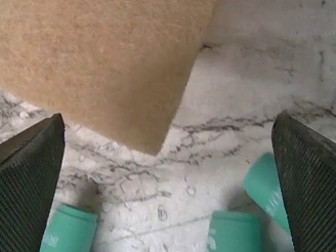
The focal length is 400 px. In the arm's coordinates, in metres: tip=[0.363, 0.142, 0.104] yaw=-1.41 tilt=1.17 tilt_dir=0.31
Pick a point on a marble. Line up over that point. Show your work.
Marble: at (275, 32)
Spot straight below the gripper: (217, 151)
Gap right in the image ≈ 0.037 m
Gap up in the image ≈ 0.067 m
Image right, in the arm's axes = (cos(yaw), sin(yaw)) = (cos(-1.41), sin(-1.41)) = (0.160, -0.987)
Image up, in the arm's axes = (-sin(yaw), cos(yaw)) = (0.987, 0.160)
Move = gap right × image right + gap up × image up = 0.037 × (0.160, -0.987) + 0.067 × (0.987, 0.160) = (0.072, -0.026) m
Target = tip + move = (0.363, 0.142) + (0.072, -0.026) = (0.435, 0.116) m
Distance to move = √(0.072² + (-0.026)²) = 0.077 m
Lined up before the move (within 0.02 m)? 0.077 ≥ 0.02, so no
